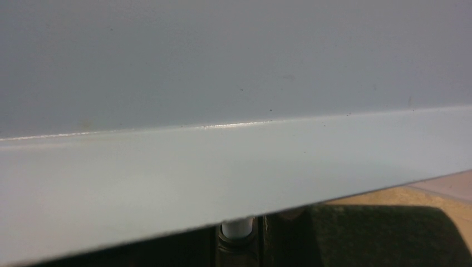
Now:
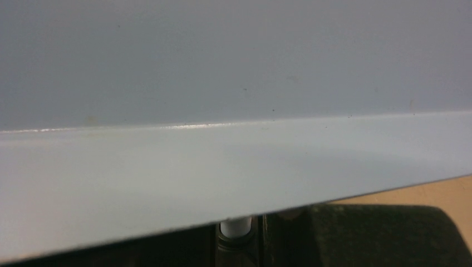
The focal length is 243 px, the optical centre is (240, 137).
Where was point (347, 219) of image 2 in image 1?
on the gripper
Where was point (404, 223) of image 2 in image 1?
on the gripper
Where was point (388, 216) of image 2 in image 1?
on the gripper
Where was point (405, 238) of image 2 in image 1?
on the gripper
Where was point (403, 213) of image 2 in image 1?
on the gripper
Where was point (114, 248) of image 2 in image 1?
on the gripper
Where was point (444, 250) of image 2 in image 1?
on the gripper
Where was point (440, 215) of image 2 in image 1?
on the gripper
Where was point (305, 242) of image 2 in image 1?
on the gripper
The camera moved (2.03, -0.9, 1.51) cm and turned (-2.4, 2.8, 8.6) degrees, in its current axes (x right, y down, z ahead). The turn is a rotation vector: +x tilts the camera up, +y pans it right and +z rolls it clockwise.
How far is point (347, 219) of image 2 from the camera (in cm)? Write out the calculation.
Same point in image 1: it moves with the camera, so can't triangulate
Depth ≈ 3.4 cm
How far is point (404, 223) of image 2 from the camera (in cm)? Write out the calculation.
Same point in image 1: it moves with the camera, so can't triangulate
Depth ≈ 3.3 cm
